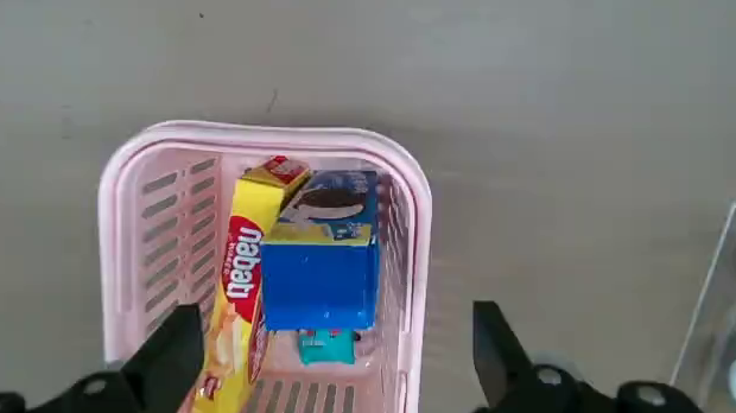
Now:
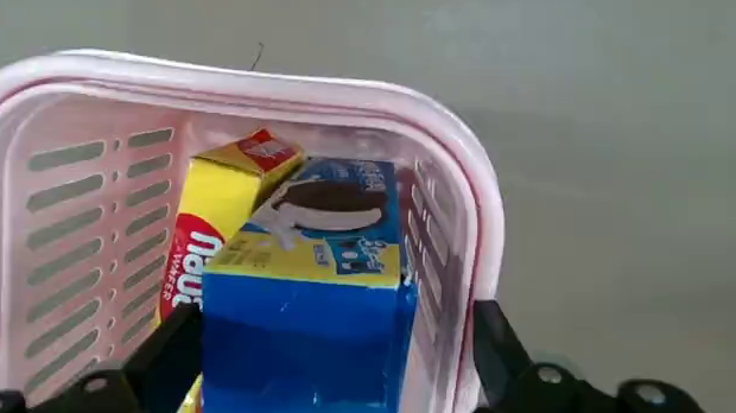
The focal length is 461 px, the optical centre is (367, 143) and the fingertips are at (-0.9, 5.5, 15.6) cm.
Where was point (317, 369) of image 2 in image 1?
[326, 292]
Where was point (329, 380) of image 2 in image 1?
[332, 298]
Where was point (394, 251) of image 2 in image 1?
[368, 227]
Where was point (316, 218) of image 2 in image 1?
[321, 212]
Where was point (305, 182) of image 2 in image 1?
[313, 189]
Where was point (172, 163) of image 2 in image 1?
[216, 182]
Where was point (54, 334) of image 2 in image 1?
[157, 299]
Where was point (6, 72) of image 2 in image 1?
[134, 141]
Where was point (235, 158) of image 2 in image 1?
[265, 177]
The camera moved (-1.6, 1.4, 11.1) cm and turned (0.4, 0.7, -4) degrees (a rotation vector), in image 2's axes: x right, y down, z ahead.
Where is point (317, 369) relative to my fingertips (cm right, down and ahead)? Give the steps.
Same point in image 1: (326, 292)
Lens distortion: small
Corrected for the turn = (326, 292) rotated by (-0.4, -0.7, 4) degrees = (310, 292)
Shift in y = 292 − 369 = -77 px
Pixels from centre = 292 − 143 = 149 px
Depth = (focal length × move down − pixels from centre × move ahead) / shift = (461 × 1.4 − 149 × 11.1) / (-77) = (645.4 − 1653.9) / (-77) = -1008.5 / (-77) = 13.1 cm
Right of the camera = (x − centre x) × depth / focal length = (317 − 367) × 13.1 / 461 = -1.4 cm
Down from the camera = (y − centre y) × depth / focal length = (369 − 143) × 13.1 / 461 = 6.4 cm
Offset = (right, down, depth) − fingertips = (-1.4, 6.4, 13.1) − (-0.9, 5.5, 15.6) = (-0.5, 0.9, -2.5) cm
Is that point where the fingertips would close? maybe
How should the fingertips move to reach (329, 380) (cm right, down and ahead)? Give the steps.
Same point in image 1: (332, 298)
Lens distortion: small
Corrected for the turn = (332, 298) rotated by (-0.4, -0.7, 4) degrees = (315, 299)
Shift in y = 299 − 380 = -81 px
Pixels from centre = 299 − 143 = 156 px
Depth = (focal length × move down − pixels from centre × move ahead) / shift = (461 × 1.4 − 156 × 11.1) / (-81) = (645.4 − 1731.6) / (-81) = -1086.2 / (-81) = 13.4 cm
Right of the camera = (x − centre x) × depth / focal length = (329 − 367) × 13.4 / 461 = -1.1 cm
Down from the camera = (y − centre y) × depth / focal length = (380 − 143) × 13.4 / 461 = 6.9 cm
Offset = (right, down, depth) − fingertips = (-1.1, 6.9, 13.4) − (-0.9, 5.5, 15.6) = (-0.2, 1.4, -2.2) cm
Is that point where the fingertips would close? maybe
